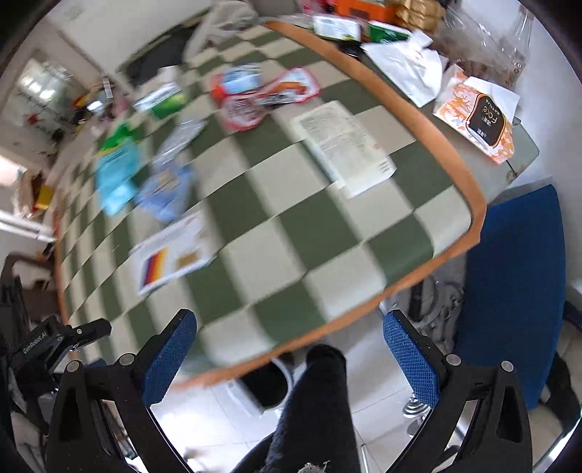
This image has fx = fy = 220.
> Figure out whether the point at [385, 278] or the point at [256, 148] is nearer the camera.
point at [385, 278]
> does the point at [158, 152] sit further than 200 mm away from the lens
yes
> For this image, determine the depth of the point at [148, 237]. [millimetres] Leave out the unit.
309
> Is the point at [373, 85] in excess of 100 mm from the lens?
yes
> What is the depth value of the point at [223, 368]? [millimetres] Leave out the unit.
266
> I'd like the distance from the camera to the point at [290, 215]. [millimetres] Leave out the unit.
268
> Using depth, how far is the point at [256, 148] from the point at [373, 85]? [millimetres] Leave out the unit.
222
